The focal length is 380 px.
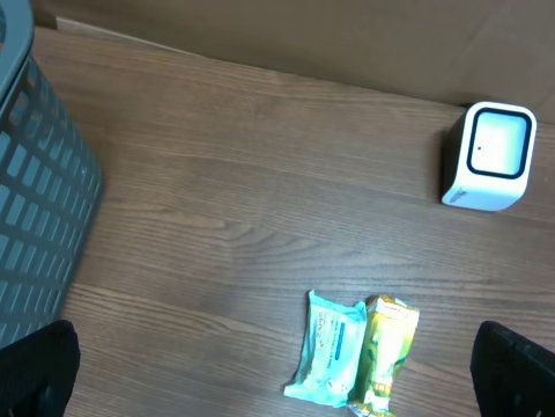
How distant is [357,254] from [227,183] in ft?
0.671

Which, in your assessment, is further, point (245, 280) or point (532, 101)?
point (532, 101)

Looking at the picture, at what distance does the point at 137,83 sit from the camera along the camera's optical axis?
57.7 cm

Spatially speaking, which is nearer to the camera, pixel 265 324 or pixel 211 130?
pixel 265 324

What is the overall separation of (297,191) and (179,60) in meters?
0.286

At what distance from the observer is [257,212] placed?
1.705ft

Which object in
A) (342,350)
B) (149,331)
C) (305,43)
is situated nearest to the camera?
(342,350)

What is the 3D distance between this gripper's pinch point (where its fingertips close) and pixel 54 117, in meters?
0.347

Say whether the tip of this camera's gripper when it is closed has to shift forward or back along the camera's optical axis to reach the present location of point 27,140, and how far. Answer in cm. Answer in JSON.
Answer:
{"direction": "forward", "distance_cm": 21.4}

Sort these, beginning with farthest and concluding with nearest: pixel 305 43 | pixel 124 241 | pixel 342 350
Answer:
pixel 305 43 > pixel 124 241 > pixel 342 350

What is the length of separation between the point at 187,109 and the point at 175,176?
110mm

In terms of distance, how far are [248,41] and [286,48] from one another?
0.059 m

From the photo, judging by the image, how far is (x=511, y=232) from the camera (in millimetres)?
523

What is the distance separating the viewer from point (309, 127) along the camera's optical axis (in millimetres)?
562

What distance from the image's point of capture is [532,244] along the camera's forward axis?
0.518 metres

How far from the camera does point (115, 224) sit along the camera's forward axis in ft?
1.666

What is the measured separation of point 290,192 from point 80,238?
0.916 feet

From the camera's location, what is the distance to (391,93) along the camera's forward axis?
0.588 meters

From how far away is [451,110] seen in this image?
578mm

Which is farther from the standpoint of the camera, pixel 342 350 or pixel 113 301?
pixel 113 301

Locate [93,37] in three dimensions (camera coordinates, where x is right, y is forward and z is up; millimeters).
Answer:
(-301, 601, 278)

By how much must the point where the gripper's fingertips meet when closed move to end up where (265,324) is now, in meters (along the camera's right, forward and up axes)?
(-0.012, 0.380, -0.113)

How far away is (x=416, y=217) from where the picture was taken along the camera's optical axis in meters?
0.525

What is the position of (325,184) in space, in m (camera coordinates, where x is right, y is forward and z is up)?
(0.067, 0.535, 0.033)

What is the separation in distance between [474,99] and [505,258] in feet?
0.776

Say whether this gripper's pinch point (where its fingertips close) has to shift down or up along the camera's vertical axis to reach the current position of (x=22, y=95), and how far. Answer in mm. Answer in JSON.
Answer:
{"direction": "up", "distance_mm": 124}

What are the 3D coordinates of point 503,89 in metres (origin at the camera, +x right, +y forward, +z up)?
(0.319, 0.534, 0.167)
